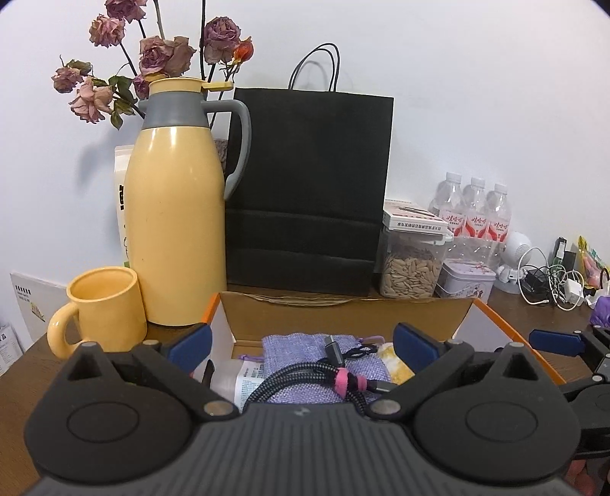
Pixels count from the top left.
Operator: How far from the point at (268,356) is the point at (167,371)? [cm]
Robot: roughly 15.7 cm
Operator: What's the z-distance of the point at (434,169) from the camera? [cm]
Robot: roughly 50.9 cm
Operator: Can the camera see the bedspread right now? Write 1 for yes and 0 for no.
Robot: 0
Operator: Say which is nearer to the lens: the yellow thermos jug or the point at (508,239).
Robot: the yellow thermos jug
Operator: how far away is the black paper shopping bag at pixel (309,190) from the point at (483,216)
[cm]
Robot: roughly 35.9 cm
